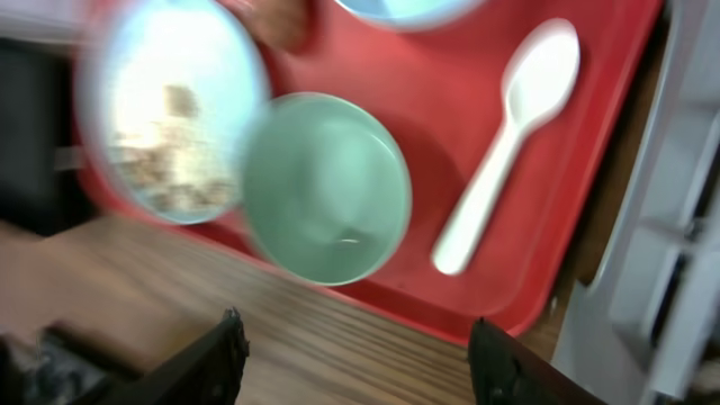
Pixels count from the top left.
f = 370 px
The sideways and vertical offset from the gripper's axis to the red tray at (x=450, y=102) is 59 millimeters right and 32 millimeters up.
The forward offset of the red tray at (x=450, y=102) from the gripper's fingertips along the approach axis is 167 millimeters.
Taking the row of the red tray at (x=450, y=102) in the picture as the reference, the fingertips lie below it.
